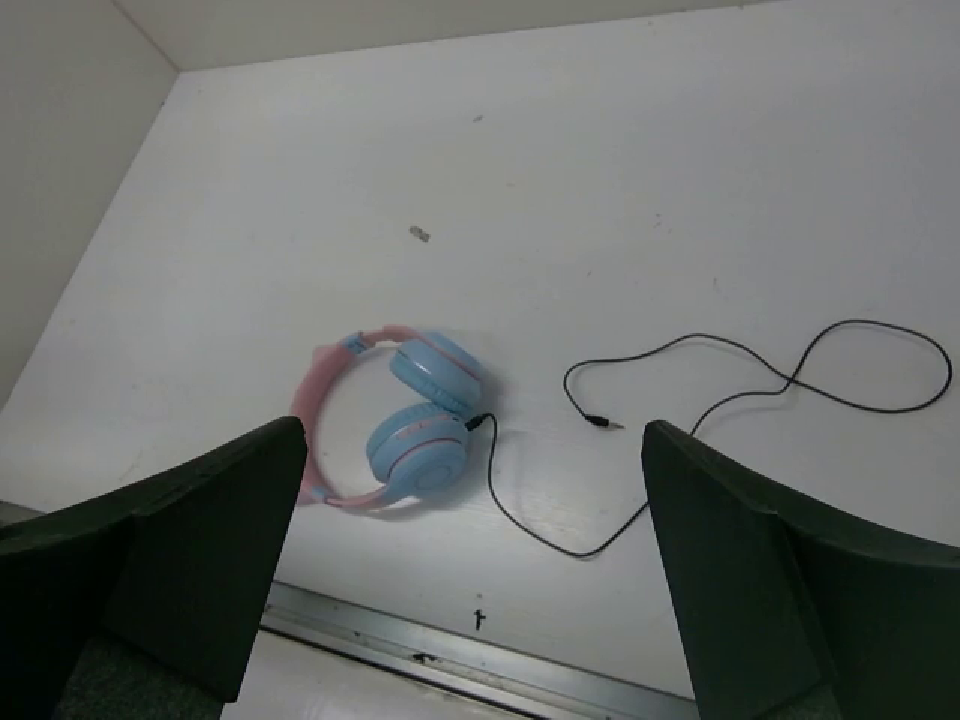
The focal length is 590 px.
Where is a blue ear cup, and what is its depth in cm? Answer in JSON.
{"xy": [417, 366], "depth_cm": 50.7}
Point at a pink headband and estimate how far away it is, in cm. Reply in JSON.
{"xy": [332, 359], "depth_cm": 61.0}
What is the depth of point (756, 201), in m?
0.555
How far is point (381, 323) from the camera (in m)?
0.633
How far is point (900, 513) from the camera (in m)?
0.422
